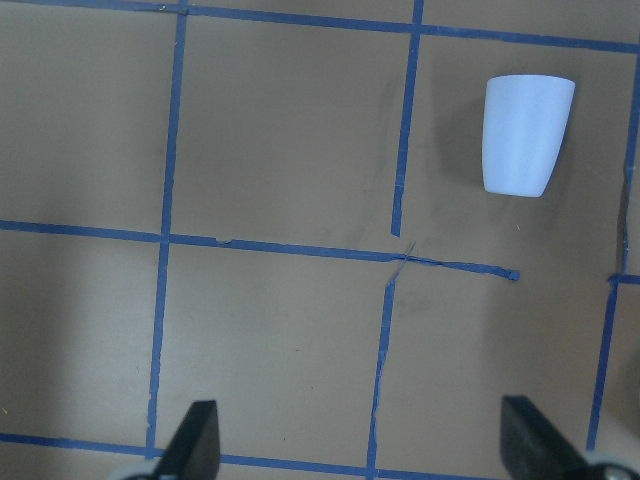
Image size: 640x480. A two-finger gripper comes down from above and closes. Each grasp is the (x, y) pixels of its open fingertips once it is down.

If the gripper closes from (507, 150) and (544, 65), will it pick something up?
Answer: No

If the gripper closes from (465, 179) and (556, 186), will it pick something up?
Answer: No

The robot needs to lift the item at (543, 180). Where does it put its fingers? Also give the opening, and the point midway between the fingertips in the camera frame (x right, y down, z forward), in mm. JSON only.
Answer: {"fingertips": [[473, 135], [565, 147]], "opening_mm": 90, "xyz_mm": [191, -97, 448]}

